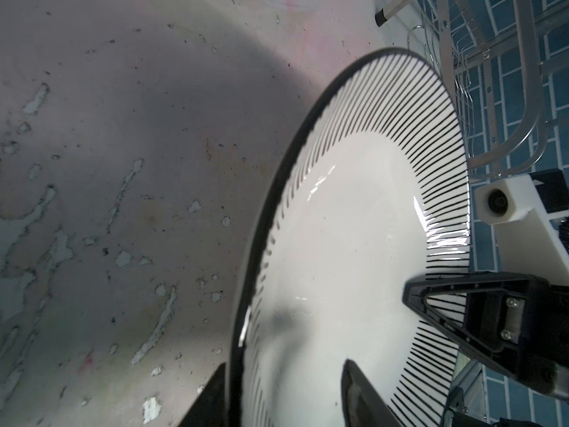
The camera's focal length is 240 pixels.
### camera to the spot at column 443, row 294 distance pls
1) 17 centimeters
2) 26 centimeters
1

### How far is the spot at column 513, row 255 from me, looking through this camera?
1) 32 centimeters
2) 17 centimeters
2

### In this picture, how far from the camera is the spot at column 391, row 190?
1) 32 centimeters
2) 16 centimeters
2

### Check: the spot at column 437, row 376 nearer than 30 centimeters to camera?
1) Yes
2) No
1

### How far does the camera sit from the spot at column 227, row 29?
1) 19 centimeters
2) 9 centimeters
1

